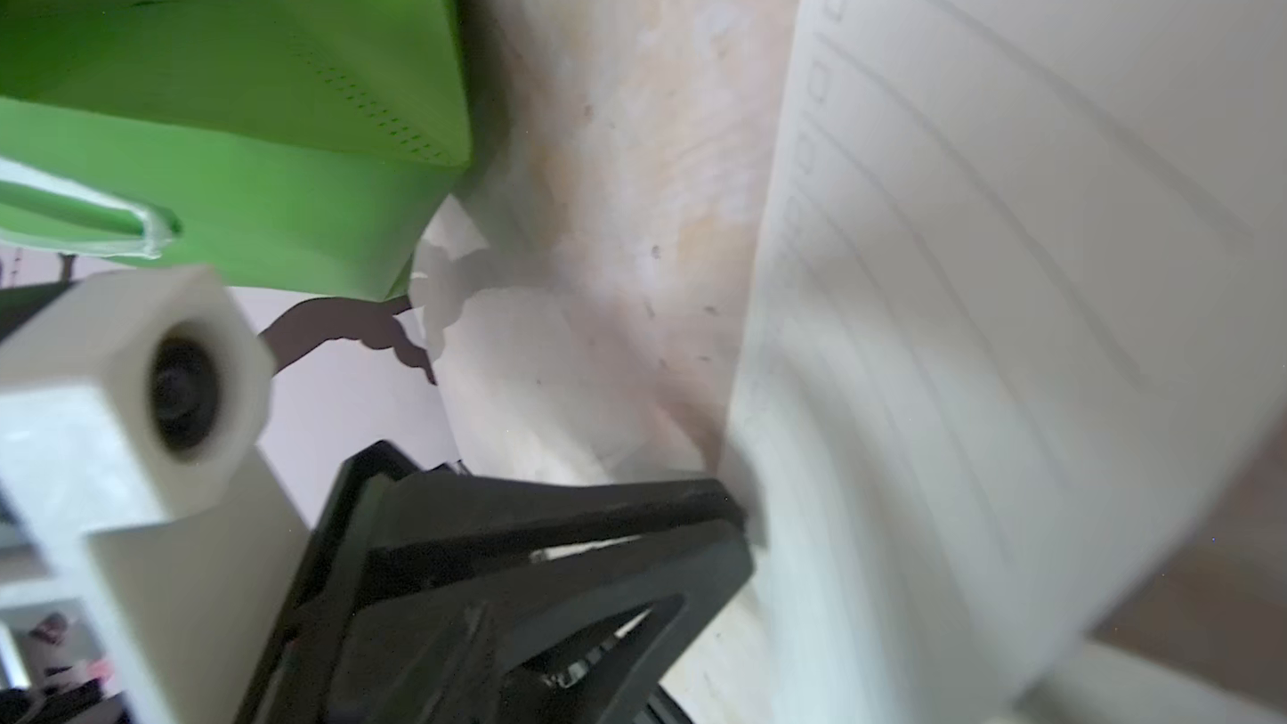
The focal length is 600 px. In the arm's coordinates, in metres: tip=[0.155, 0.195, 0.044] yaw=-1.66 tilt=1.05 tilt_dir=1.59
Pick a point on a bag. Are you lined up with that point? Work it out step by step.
Bag: pixel (147, 29)
Spot straight below the gripper: (840, 531)
Offset right in the picture ≈ -0.166 m
Offset up in the picture ≈ 0.064 m
Picture right, in the arm's axes = (cos(yaw), sin(yaw)) = (cos(-1.66), sin(-1.66)) = (-0.089, -0.996)
Picture up, in the arm's axes = (-sin(yaw), cos(yaw)) = (0.996, -0.089)
Move = offset right × picture right + offset up × picture up = -0.166 × (-0.089, -0.996) + 0.064 × (0.996, -0.089) = (0.079, 0.160) m
Target = tip + move = (0.155, 0.195) + (0.079, 0.160) = (0.234, 0.355) m
Distance to move = √(0.079² + 0.160²) = 0.178 m
Lined up (within 0.02 m)? 0.178 ≥ 0.02, so no
